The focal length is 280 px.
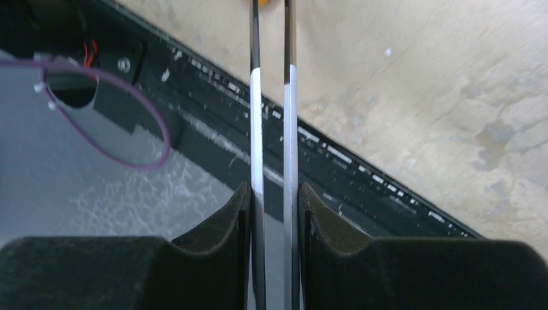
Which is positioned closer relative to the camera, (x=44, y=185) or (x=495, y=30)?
(x=495, y=30)

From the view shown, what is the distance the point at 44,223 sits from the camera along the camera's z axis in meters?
0.47

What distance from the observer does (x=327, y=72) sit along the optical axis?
0.27m

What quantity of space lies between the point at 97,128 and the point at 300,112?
0.910ft

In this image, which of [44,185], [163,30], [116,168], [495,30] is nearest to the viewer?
[495,30]

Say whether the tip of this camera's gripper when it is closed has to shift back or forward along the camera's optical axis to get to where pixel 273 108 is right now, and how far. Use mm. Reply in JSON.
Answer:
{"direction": "forward", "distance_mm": 150}

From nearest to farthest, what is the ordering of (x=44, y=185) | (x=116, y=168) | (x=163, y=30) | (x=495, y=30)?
(x=495, y=30) < (x=163, y=30) < (x=116, y=168) < (x=44, y=185)

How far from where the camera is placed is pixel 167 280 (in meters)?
0.04

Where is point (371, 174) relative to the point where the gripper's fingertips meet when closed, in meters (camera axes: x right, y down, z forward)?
(0.097, 0.000, 0.139)

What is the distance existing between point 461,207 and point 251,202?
24.9 centimetres

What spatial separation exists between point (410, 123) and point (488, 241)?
25.5cm

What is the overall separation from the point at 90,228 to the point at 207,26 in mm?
364

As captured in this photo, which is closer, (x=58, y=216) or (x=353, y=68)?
(x=353, y=68)

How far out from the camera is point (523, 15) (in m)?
0.22

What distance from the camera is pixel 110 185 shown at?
1.297 feet

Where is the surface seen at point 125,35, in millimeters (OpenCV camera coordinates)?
(-177, -141, 316)

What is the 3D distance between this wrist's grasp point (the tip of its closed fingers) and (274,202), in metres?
0.18

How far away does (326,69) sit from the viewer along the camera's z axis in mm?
273

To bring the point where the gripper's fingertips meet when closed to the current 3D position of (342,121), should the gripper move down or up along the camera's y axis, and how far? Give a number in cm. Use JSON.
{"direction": "up", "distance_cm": 5.4}

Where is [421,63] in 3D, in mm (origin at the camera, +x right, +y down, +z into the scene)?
(127, -85, 247)

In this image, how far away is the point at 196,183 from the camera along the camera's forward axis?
350 mm

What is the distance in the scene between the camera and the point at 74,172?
40.9 cm

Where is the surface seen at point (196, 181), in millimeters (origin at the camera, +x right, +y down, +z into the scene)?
(-104, 29, 350)

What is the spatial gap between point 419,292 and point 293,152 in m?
0.12

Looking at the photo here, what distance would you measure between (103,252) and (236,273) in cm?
5.0

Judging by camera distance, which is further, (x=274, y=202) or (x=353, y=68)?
(x=274, y=202)

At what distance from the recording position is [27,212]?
0.47 meters
